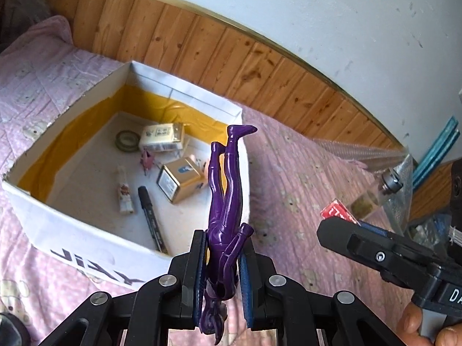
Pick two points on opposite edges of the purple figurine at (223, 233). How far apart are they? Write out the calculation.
Real size ~ 2.2 cm
Edge pixels: (206, 233), (250, 235)
Size in pixels = sqrt((250 - 206)**2 + (235 - 233)**2) = 44 px
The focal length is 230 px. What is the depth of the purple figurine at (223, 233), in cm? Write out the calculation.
Distance from the camera = focal length * real size / size in pixels = 230 * 2.2 / 44 = 11.5 cm
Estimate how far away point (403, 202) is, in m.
0.833
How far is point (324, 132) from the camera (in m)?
0.776
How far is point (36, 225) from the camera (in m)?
0.153
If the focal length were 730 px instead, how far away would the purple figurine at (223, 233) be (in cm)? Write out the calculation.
Distance from the camera = focal length * real size / size in pixels = 730 * 2.2 / 44 = 36.5 cm
